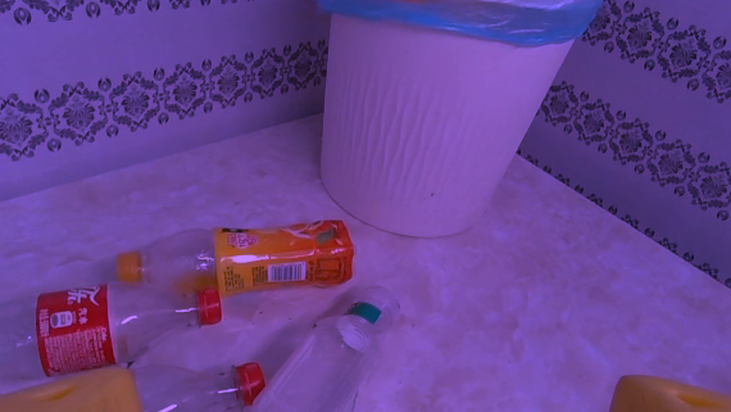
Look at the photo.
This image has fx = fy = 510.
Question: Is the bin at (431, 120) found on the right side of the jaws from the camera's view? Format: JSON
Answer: {"value": true}

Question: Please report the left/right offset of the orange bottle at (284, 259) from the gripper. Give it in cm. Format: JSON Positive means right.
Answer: {"right_cm": -8.0}

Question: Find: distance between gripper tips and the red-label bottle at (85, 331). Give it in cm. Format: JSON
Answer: {"value_cm": 33.1}

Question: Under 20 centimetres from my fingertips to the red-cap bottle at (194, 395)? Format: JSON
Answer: {"value": false}

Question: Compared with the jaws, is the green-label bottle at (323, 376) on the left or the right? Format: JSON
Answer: {"value": "left"}

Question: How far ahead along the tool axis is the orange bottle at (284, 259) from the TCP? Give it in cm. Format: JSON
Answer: {"value_cm": 31.3}

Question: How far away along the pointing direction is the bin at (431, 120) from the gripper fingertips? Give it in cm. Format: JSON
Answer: {"value_cm": 40.3}

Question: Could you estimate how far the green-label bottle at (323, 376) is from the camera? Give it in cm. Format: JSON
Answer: {"value_cm": 36.6}

